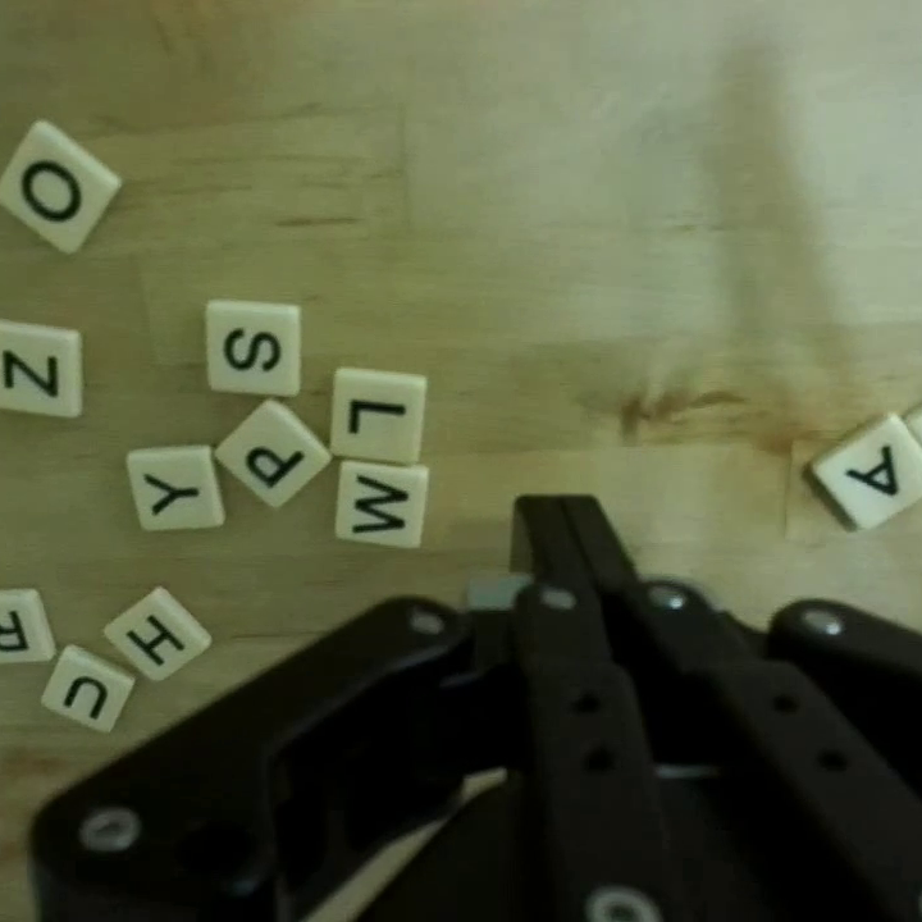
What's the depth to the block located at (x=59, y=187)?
Approximately 18.0 cm
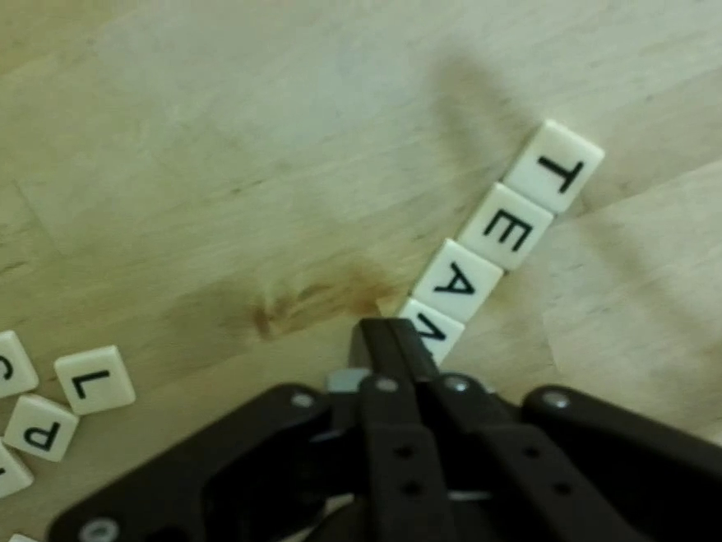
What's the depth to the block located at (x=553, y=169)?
Approximately 15.7 cm
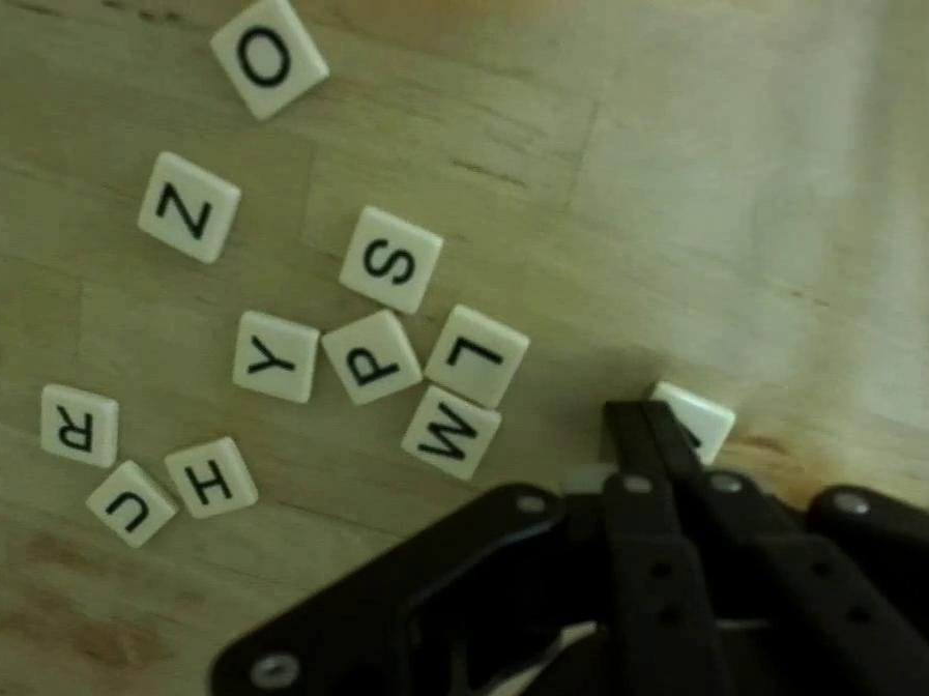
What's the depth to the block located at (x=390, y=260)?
Approximately 16.6 cm
